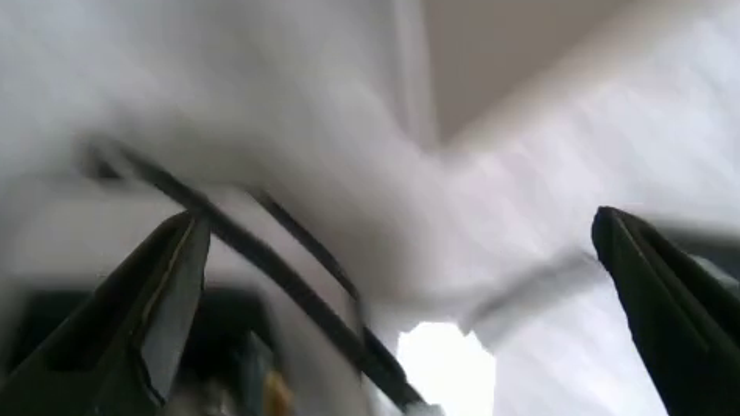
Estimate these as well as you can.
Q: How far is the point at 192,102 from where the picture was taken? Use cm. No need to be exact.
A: Roughly 74 centimeters from the viewpoint.
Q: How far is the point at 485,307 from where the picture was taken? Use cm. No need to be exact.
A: Roughly 75 centimeters from the viewpoint.
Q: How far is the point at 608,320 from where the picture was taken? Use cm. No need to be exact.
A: Roughly 75 centimeters from the viewpoint.
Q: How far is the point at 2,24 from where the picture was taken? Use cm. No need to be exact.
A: Roughly 74 centimeters from the viewpoint.
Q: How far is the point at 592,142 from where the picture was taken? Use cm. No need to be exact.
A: Roughly 76 centimeters from the viewpoint.
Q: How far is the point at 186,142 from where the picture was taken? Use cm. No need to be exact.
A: Roughly 74 centimeters from the viewpoint.
